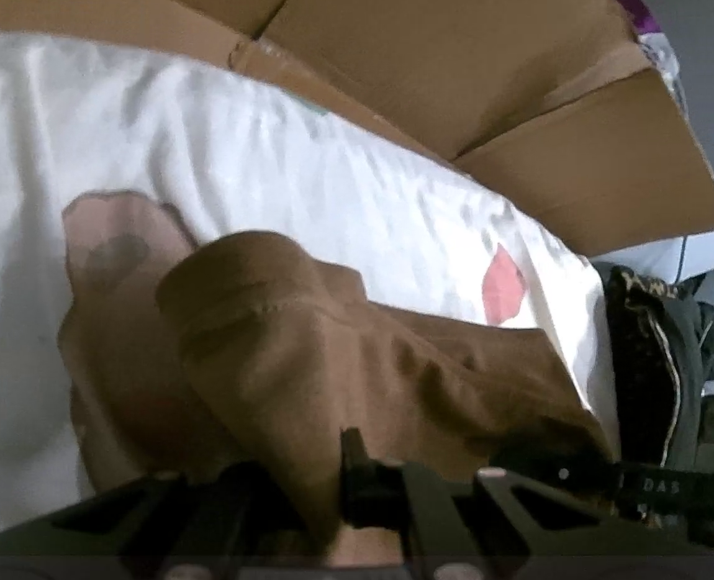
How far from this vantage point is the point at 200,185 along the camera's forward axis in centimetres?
21.6

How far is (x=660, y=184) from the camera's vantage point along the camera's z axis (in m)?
0.385

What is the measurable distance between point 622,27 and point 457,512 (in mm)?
394

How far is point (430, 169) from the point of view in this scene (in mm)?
375

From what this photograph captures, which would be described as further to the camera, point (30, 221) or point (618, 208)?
point (618, 208)

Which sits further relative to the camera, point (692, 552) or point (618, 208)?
point (618, 208)

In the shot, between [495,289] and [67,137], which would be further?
[495,289]

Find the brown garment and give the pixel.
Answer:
(329, 349)

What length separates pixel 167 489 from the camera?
76 mm

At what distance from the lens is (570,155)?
38.1cm

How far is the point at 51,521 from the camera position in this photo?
0.196 feet

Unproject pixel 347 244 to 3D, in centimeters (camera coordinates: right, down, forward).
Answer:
(-0.6, -2.8, 28.1)

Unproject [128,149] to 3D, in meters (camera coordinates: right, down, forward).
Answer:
(-0.109, -0.069, 0.190)

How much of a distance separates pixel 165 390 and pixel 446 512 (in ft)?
0.407

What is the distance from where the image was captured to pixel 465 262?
1.185ft

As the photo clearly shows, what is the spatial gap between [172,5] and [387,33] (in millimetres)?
165

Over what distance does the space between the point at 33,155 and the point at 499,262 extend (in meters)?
0.362

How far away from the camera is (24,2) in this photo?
0.571ft
